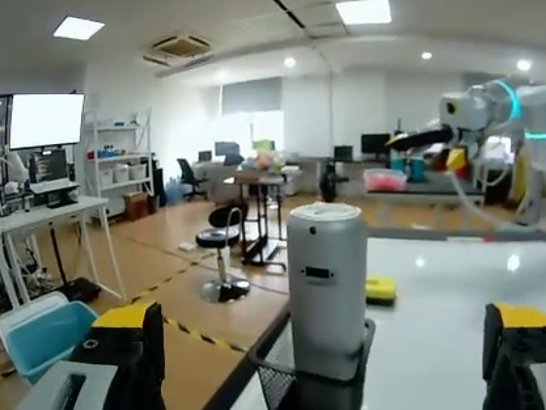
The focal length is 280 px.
<question>The spot at pixel (304, 89) is how far from the camera (centimetres)? Format: JSON</question>
<answer>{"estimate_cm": 489.6}</answer>
<question>The spot at pixel (295, 307) is how far from the camera (centimetres)? Format: JSON</question>
<answer>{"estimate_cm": 16.8}</answer>
<question>The spot at pixel (231, 118) is how far from the camera (centimetres)? Format: JSON</question>
<answer>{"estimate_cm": 553.7}</answer>
<question>The spot at pixel (132, 89) is how far from the camera (centimetres)? Format: JSON</question>
<answer>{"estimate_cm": 431.5}</answer>
<question>The spot at pixel (343, 275) is how far from the camera (centimetres)? Format: JSON</question>
<answer>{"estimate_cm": 15.1}</answer>
<question>The spot at pixel (254, 392) is how far from the camera (centimetres)? Format: JSON</question>
<answer>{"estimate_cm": 24.0}</answer>
<question>Depth reading at the spot at pixel (453, 254) (centimetres)? Format: JSON</question>
<answer>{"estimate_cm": 50.9}</answer>
